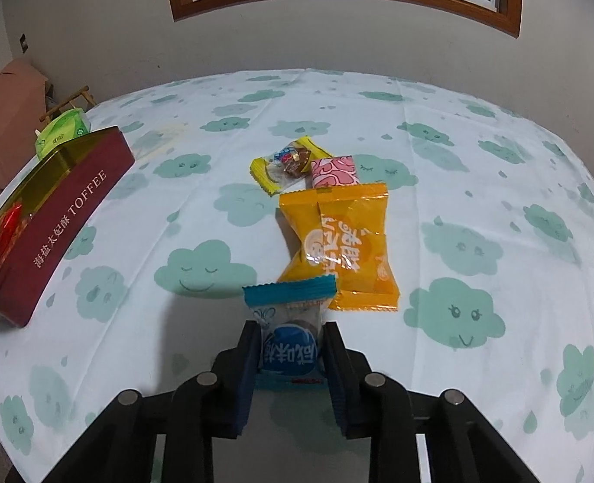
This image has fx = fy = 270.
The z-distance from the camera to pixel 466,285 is 5.5 in.
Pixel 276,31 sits 35.0 in from the camera.
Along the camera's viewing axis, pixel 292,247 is 6.6 in out.
